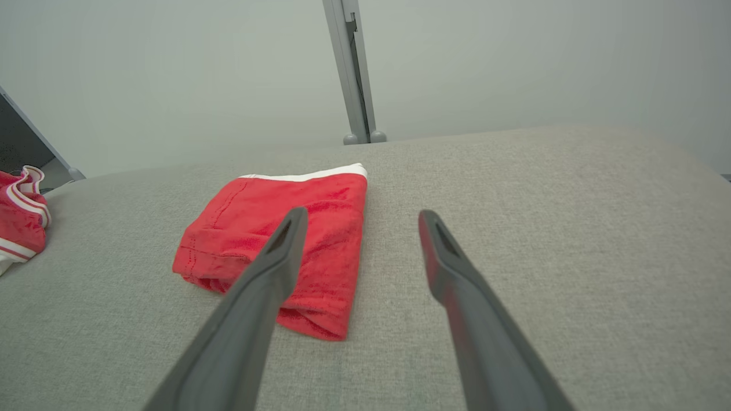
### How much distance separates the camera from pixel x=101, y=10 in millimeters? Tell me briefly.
About 581 mm from the camera.

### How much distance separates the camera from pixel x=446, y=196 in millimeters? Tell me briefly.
About 291 mm from the camera.

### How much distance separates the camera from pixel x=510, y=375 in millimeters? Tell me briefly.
About 57 mm from the camera.

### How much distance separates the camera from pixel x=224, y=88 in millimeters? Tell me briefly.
About 668 mm from the camera.

